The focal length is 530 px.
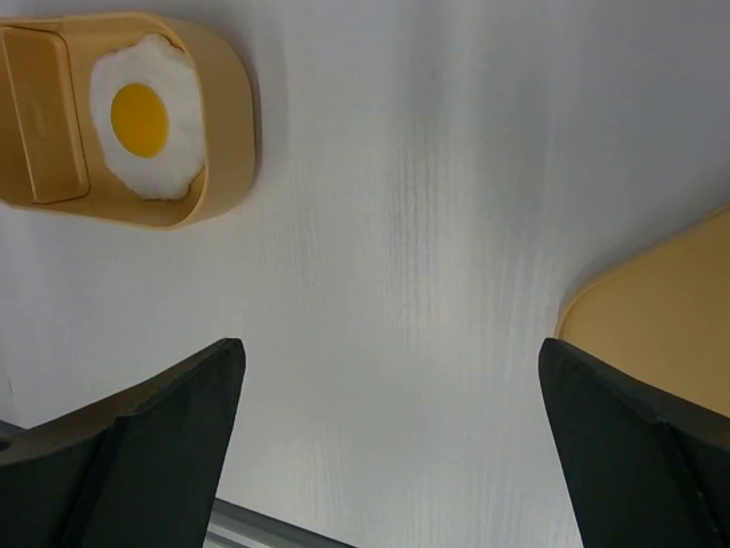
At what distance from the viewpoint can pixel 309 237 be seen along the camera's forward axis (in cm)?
28.5

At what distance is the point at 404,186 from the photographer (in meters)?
0.251

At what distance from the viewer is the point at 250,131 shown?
27.1 cm

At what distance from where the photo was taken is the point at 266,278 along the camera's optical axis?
306 millimetres

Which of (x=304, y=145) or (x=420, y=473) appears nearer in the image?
(x=304, y=145)

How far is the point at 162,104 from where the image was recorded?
0.947 ft

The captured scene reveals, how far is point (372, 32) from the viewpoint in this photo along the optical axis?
9.35 inches

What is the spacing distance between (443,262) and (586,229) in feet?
0.222

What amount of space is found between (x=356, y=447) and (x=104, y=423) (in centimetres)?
24.2

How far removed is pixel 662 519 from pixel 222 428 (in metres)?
0.099

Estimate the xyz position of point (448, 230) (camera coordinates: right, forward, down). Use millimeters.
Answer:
(40, 248, -21)

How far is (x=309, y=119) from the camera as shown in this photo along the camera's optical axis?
10.40 inches

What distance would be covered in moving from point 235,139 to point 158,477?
0.197m

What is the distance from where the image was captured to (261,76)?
26.9 cm

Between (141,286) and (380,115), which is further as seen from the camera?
(141,286)

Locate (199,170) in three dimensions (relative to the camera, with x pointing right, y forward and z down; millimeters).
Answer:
(-91, 295, -57)

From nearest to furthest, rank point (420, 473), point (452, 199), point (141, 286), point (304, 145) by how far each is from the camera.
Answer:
point (452, 199) → point (304, 145) → point (420, 473) → point (141, 286)

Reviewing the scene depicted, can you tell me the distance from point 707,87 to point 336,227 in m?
0.173

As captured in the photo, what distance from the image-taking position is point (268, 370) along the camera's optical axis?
327mm

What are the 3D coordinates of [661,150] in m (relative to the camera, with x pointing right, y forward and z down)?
(0.116, 0.198, -0.049)

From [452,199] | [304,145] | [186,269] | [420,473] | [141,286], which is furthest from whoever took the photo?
[141,286]

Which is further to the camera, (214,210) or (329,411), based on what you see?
(329,411)

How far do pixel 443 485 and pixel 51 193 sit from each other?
0.291 m
